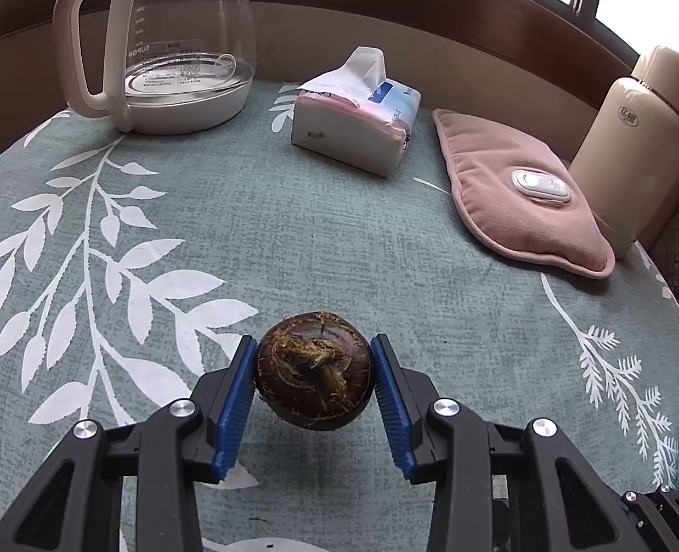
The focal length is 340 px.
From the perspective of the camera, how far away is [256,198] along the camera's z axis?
0.209 m

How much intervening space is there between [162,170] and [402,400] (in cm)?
21.9

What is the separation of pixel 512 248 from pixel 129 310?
0.246 meters

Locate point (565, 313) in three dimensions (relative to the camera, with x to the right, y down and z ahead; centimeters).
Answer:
(16.4, 2.9, 20.3)

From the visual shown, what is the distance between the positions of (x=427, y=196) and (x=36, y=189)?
305 mm

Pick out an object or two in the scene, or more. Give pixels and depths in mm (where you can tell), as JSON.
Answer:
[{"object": "glass kettle", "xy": [175, 32]}, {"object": "cream thermos", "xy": [640, 136]}, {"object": "tissue pack", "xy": [356, 120], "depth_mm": 239}]

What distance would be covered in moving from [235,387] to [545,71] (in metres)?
0.587

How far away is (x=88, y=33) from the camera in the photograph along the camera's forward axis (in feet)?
1.004

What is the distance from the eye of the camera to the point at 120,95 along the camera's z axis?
0.687 ft

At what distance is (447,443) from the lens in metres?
0.073

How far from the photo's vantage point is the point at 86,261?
0.148 meters

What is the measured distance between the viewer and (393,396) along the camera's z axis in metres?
0.090

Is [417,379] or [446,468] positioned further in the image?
[417,379]

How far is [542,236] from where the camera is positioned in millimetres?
223

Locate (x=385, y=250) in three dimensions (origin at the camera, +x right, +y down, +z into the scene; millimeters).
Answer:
(28, -15, 203)

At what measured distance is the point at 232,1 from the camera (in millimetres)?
212

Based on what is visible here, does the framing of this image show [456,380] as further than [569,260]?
No

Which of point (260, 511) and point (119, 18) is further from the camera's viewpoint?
point (119, 18)
